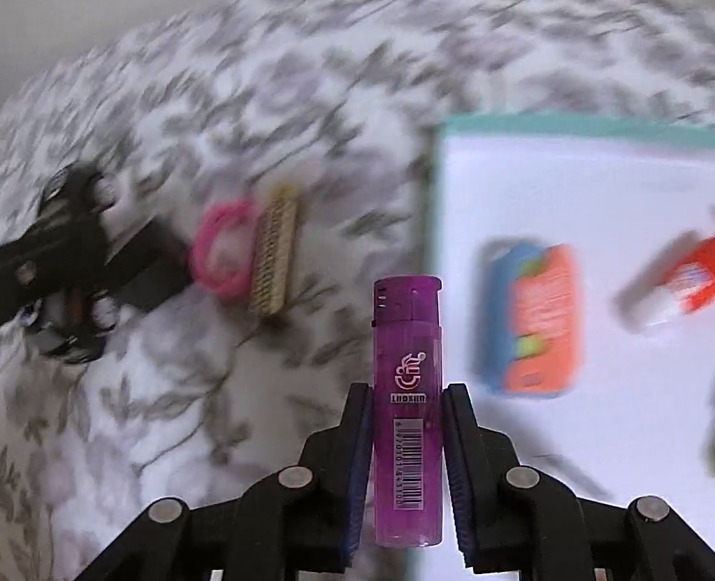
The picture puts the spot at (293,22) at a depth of 0.358 meters.
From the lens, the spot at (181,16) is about 0.441 meters away.
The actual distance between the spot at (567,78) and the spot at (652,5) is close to 0.177 meters.
